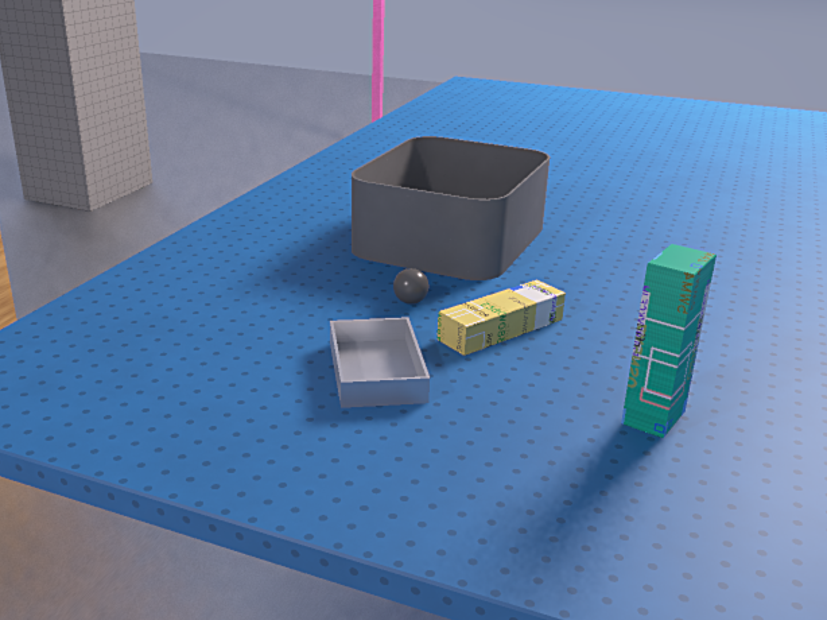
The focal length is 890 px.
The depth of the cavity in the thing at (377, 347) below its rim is 2.4 centimeters.
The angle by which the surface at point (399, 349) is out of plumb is 89°.
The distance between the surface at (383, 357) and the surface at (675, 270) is 30.1 centimeters.
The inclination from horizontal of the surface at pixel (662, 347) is 90°.
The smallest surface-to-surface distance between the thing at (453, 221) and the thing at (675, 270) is 29.3 centimeters.
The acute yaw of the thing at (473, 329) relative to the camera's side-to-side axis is 39°.
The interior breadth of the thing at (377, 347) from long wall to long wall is 7.5 centimeters.
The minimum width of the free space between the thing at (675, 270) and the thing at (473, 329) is 15.8 centimeters.
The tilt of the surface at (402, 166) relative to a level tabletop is 90°.
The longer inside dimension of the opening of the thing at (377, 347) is 11.8 centimeters.
